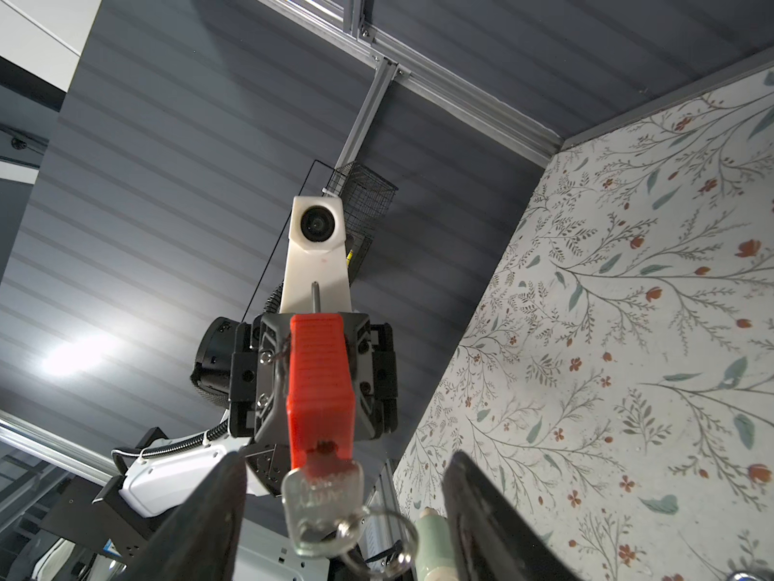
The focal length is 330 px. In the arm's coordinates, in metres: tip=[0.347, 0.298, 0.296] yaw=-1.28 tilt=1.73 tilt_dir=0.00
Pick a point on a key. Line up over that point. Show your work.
Key: pixel (322, 495)
Where the gripper would land: (342, 469)
Offset right in the picture ≈ -0.006 m
Offset up in the picture ≈ -0.006 m
Picture right, in the arm's axes = (cos(yaw), sin(yaw)) = (cos(-1.28), sin(-1.28)) = (0.287, -0.958)
Picture up, in the arm's axes = (-sin(yaw), cos(yaw)) = (0.958, 0.287)
Move = offset right · picture right + offset up · picture up = -0.006 · (0.287, -0.958) + (-0.006) · (0.958, 0.287) = (-0.007, 0.004) m
New position = tip + move = (0.347, 0.298) + (-0.007, 0.004) = (0.340, 0.302) m
Length of the move = √((-0.007)² + 0.004²) = 0.008 m
Lined up to begin with (within 0.02 m)? 0.008 < 0.02, so yes
